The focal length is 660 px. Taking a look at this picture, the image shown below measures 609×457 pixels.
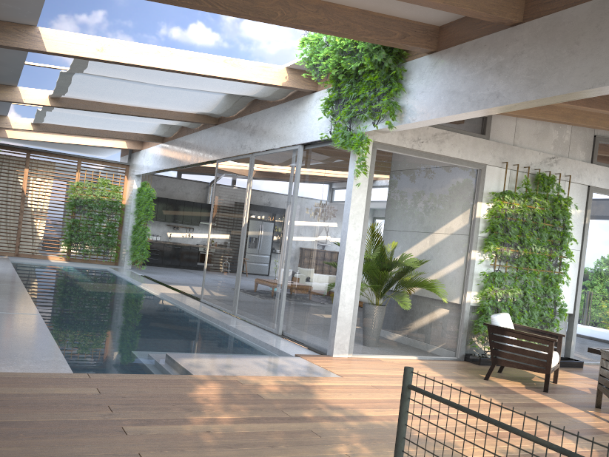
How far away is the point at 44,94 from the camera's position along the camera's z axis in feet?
37.5

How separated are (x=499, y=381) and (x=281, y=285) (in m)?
3.31

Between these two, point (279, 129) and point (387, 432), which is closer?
point (387, 432)

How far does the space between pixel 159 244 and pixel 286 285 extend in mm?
13085

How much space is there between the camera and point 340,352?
7.88 m

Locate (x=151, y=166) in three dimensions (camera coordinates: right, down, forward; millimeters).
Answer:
(-4060, -1654, 17426)

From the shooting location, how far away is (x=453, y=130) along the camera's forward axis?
28.1 ft

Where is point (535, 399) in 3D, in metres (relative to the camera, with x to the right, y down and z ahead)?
(2.36, 1.75, 6.69)

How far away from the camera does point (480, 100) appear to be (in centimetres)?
600

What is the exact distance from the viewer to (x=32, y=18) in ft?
23.6

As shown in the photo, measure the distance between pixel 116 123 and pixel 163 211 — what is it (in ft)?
24.2

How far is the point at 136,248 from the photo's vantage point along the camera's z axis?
18413 millimetres

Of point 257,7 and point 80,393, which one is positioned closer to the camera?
point 80,393

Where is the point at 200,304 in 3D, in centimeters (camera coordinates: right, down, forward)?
(-191, 140, 1210)

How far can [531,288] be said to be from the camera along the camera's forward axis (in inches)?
355

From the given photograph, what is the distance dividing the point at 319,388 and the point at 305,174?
13.0 feet

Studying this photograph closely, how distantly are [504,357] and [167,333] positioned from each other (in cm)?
427

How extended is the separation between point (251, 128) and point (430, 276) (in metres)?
4.32

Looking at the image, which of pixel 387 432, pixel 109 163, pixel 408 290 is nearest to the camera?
pixel 387 432

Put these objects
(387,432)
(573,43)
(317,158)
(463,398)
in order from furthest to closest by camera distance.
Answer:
(317,158) > (463,398) > (573,43) > (387,432)

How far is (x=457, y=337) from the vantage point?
875cm

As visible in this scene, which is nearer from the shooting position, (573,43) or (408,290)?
(573,43)

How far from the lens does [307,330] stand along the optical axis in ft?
28.5
